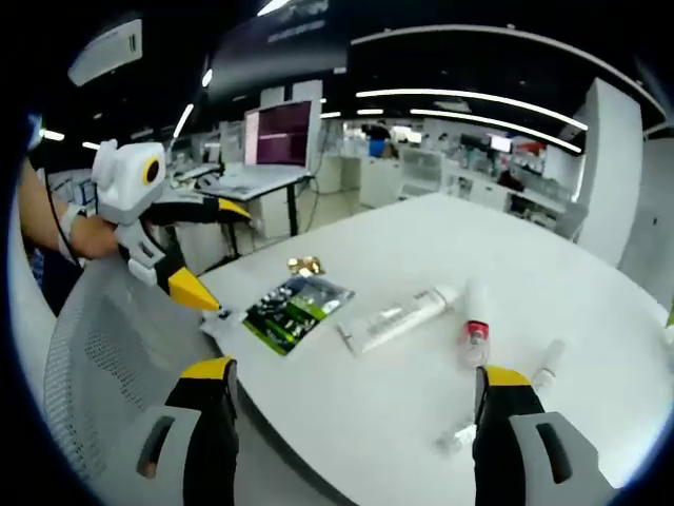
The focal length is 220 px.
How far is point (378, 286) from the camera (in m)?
0.386
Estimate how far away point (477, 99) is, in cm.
311.8
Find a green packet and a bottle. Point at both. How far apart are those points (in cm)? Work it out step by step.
Green packet: pixel (296, 306), depth ≈ 33.2 cm
Bottle: pixel (363, 334), depth ≈ 27.8 cm
Difference in the image plane ≈ 10.4 cm
Depth difference = 33.2 − 27.8 = 5.4 cm
Distance = √(difference in the image plane² + depth difference²) = √(10.4² + 5.4²) = 11.7 cm
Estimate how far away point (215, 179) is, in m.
0.591
